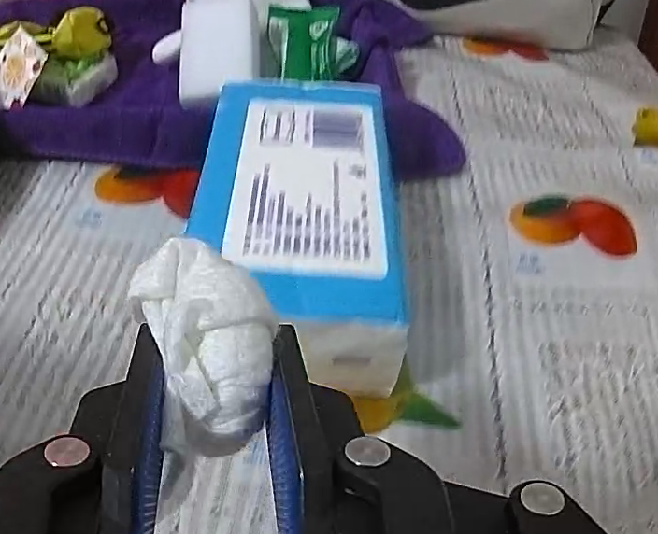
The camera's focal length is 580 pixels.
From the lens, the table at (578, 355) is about 10 in away.
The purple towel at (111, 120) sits 13 in from the camera.
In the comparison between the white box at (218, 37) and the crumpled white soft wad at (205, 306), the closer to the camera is the crumpled white soft wad.
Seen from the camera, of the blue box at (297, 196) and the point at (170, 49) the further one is the point at (170, 49).
